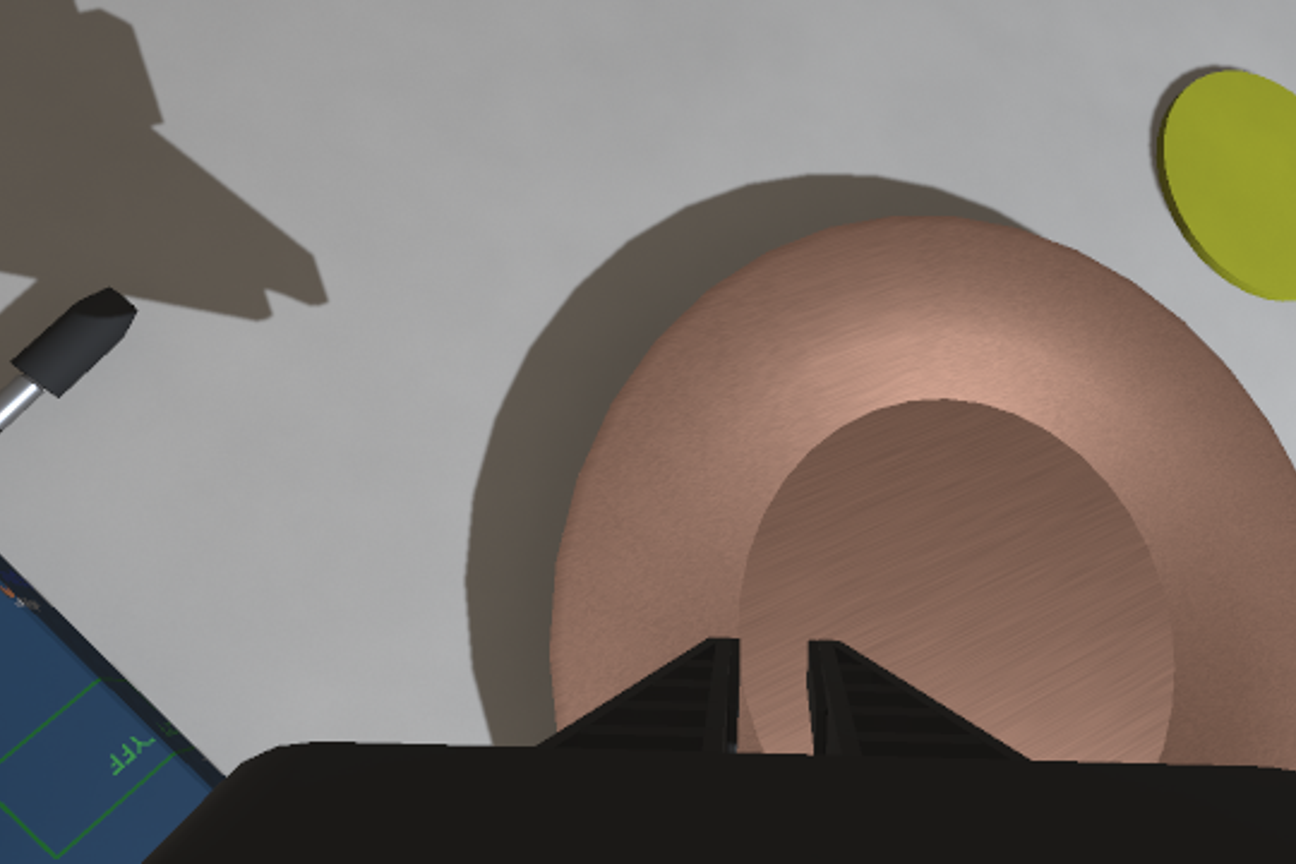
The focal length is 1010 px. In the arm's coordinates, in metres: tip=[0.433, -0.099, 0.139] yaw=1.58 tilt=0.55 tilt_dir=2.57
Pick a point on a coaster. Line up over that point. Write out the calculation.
Coaster: at (1258, 186)
Going straight down, the gripper lands at: (656, 671)
Offset right in the picture ≈ 0.222 m
Offset up in the picture ≈ 0.180 m
Picture right, in the arm's axes = (cos(yaw), sin(yaw)) = (cos(1.58), sin(1.58)) = (-0.009, 1.000)
Picture up, in the arm's axes = (-sin(yaw), cos(yaw)) = (-1.000, -0.009)
Move = offset right * picture right + offset up * picture up = 0.222 * (-0.009, 1.000) + 0.180 * (-1.000, -0.009) = (-0.182, 0.220) m
Target = tip + move = (0.433, -0.099) + (-0.182, 0.220) = (0.251, 0.121) m
Length of the move = sqrt((-0.182)^2 + 0.220^2) = 0.286 m
Lined up before moving (within 0.02 m)? 0.286 >= 0.02, so no
